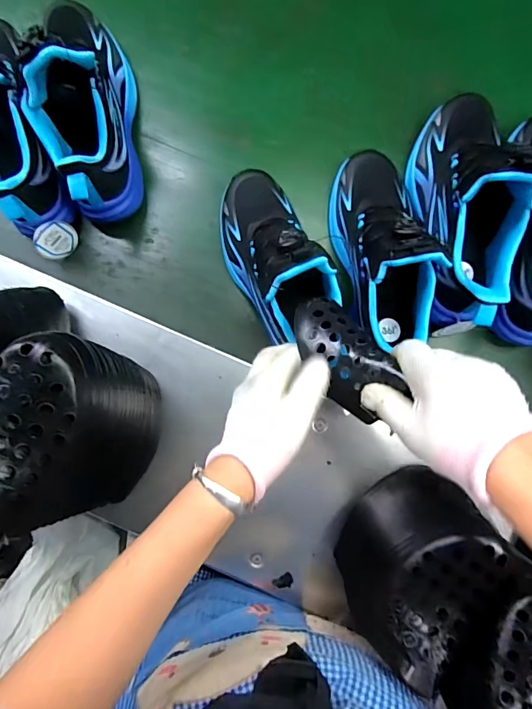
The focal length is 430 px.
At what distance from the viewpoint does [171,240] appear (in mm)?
543

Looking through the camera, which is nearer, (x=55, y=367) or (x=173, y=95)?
(x=55, y=367)

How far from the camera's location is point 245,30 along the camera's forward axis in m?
0.55

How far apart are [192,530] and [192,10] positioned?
1.975 ft

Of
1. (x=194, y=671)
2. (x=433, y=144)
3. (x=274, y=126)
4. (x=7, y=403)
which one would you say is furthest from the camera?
(x=274, y=126)

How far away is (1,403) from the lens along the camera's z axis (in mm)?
301

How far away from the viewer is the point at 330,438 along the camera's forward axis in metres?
0.57

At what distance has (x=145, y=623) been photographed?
0.916 ft

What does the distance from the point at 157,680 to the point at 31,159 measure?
1.682 feet

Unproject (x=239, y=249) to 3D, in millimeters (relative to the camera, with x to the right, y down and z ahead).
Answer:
(-30, -116, 486)

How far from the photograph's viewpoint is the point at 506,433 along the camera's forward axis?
10.45 inches

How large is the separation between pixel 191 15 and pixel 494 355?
0.57m

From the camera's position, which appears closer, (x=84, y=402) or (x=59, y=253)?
(x=84, y=402)

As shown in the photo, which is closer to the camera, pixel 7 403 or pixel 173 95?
pixel 7 403

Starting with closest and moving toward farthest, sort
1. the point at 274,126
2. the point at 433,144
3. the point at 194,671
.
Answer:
the point at 194,671 → the point at 433,144 → the point at 274,126

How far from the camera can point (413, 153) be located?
0.52 metres

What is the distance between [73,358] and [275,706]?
10.97 inches

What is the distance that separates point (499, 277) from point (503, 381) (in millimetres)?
188

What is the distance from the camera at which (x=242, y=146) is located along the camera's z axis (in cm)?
55.2

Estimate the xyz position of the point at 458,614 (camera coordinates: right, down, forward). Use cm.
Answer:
(16.2, 22.0, 35.9)

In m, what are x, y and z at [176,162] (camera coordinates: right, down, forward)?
(-0.110, -0.235, 0.541)

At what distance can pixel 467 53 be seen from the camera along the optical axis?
54.6 cm

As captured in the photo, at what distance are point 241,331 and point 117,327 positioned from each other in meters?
0.15
